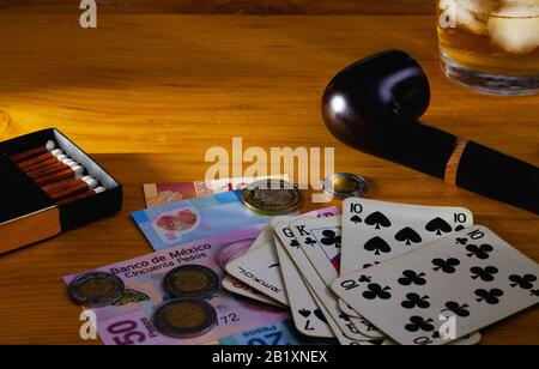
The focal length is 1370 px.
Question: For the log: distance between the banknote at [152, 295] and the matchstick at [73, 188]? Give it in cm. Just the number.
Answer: 7.4

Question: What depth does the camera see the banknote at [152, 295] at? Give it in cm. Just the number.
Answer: 56.3

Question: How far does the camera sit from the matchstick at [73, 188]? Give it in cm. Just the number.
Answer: 60.8

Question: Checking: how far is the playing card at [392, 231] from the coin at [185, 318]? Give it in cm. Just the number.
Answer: 10.4

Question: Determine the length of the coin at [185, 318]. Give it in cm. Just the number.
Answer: 2.5

